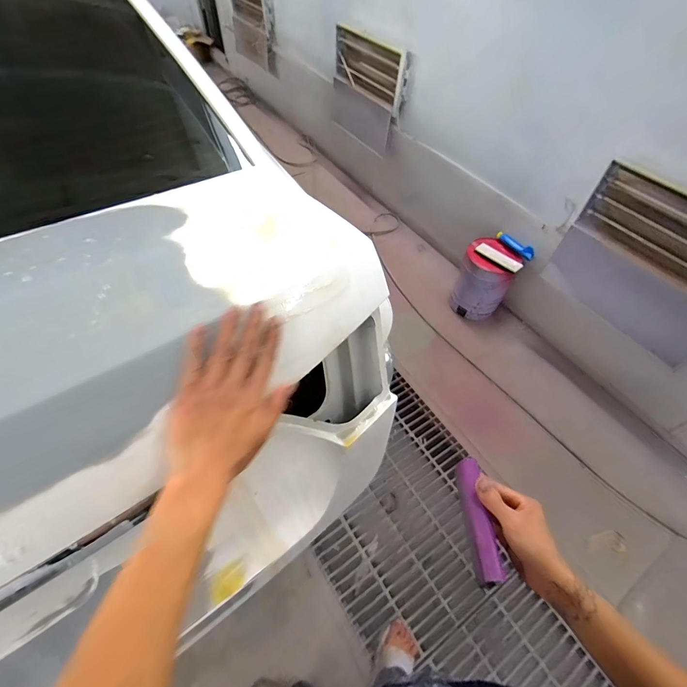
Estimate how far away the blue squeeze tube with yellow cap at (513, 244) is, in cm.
169.1
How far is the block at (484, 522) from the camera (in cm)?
45.9
